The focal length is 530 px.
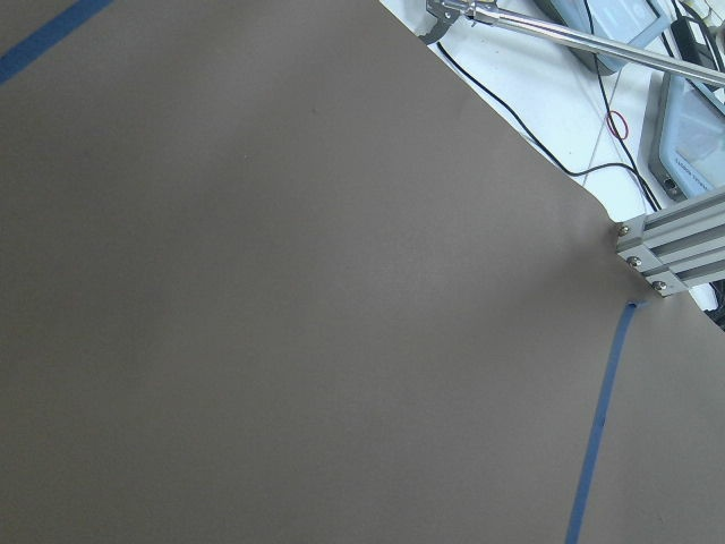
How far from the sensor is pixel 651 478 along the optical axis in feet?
1.23

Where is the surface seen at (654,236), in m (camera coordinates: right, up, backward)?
(0.217, 0.029, -0.393)

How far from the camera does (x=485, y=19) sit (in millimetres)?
558

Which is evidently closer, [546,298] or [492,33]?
[546,298]

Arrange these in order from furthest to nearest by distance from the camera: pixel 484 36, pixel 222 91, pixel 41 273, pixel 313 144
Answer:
pixel 484 36
pixel 313 144
pixel 222 91
pixel 41 273

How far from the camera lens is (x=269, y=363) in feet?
0.86

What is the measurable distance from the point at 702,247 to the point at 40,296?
1.348 feet

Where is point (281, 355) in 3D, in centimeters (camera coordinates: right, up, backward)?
(-4.1, -4.0, -26.6)

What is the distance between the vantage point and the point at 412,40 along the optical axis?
14.92 inches

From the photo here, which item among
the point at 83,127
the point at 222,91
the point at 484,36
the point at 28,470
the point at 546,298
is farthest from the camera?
the point at 484,36

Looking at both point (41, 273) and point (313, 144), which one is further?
point (313, 144)

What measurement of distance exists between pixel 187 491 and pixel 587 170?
1.862 feet

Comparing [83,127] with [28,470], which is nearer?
[28,470]

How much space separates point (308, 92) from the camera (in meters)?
0.32

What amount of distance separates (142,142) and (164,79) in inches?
1.57

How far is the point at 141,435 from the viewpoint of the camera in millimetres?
225

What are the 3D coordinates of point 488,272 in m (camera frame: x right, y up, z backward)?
(0.084, 0.002, -0.351)

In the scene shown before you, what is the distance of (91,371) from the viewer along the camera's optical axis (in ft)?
0.73

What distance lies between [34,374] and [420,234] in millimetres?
218

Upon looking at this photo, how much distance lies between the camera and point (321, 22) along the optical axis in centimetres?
34.0

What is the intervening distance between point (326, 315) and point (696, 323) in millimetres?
352

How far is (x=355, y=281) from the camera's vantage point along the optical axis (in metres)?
0.30

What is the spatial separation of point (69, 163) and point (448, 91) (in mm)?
255
